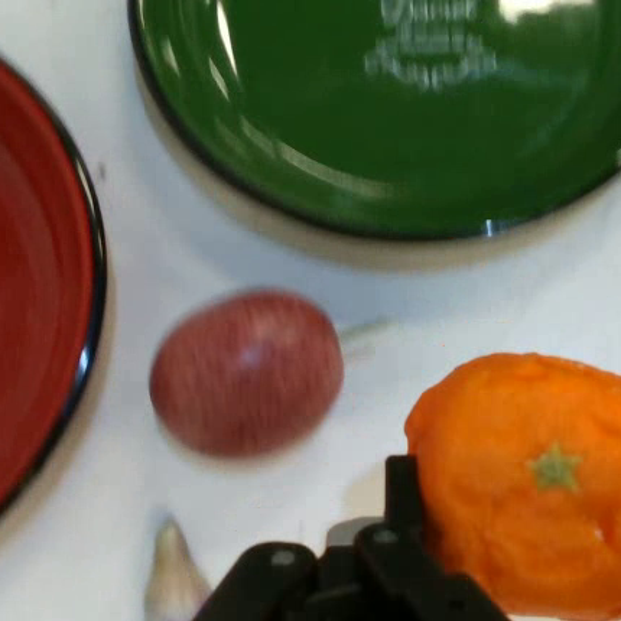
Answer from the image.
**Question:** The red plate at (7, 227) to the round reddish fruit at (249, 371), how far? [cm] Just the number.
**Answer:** 12.8

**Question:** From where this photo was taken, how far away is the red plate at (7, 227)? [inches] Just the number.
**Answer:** 13.4

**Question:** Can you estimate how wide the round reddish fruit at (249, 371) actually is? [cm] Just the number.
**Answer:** 6.5

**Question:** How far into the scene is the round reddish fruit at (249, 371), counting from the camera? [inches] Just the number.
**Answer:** 11.1

